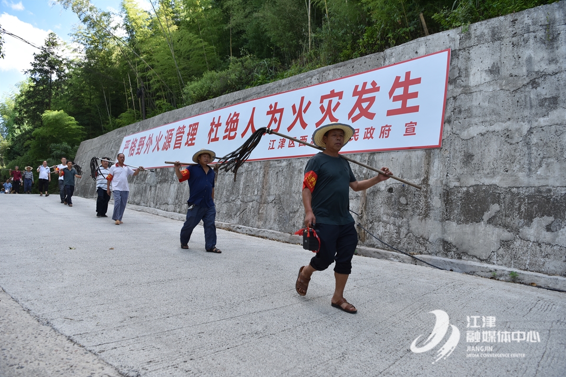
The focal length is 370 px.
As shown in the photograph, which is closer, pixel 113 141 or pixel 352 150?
pixel 352 150

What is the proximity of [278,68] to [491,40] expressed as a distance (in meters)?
7.20

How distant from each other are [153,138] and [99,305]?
11097 mm

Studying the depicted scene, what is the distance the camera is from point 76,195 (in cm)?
1994

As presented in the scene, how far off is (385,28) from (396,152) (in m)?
2.92

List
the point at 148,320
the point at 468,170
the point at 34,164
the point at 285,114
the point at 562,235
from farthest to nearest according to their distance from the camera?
the point at 34,164, the point at 285,114, the point at 468,170, the point at 562,235, the point at 148,320

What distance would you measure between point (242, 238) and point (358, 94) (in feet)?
11.7

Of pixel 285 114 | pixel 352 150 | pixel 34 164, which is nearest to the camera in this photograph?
pixel 352 150

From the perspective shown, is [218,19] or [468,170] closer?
[468,170]

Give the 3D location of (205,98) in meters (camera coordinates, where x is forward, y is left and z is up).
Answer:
(12.85, 2.68, 3.12)

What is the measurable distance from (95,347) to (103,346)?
4 centimetres

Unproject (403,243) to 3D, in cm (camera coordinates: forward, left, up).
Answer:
(569, -185, -84)

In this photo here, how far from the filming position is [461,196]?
17.1 ft

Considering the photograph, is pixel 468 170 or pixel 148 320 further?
pixel 468 170

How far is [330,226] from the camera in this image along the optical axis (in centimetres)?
320

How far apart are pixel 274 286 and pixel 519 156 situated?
11.8ft

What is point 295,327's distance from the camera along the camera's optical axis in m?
2.81

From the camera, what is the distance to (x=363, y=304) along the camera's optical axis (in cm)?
339

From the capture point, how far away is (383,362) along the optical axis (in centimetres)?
232

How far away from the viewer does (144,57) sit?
16762mm

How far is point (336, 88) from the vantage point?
282 inches

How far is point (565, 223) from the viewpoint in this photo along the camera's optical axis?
170 inches

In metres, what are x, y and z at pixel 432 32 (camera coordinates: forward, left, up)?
(7.04, -2.82, 2.94)
